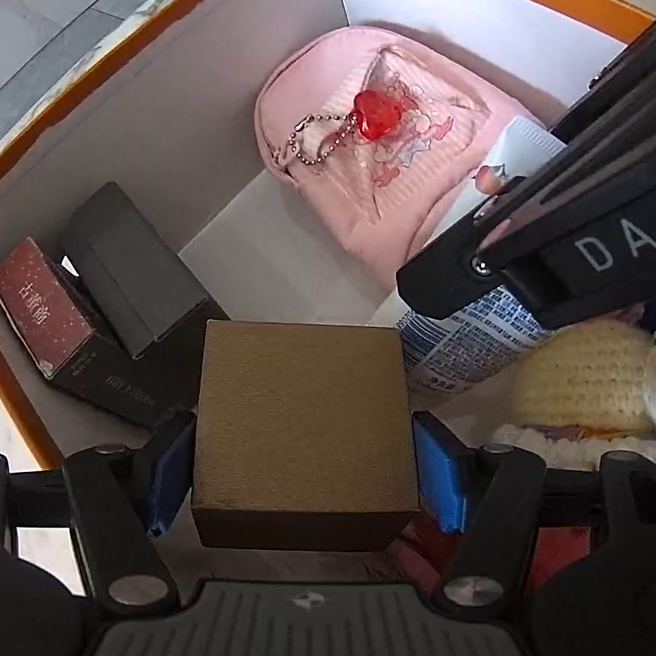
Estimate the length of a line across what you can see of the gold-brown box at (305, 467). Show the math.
Real size ≈ 6.1 cm
Edge pixels: (302, 551), (311, 324)
Size in the image = √((311 − 302)² + (551 − 324)²) = 227 px
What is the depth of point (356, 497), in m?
0.125
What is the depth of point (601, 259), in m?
0.063
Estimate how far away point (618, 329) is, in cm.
15.2
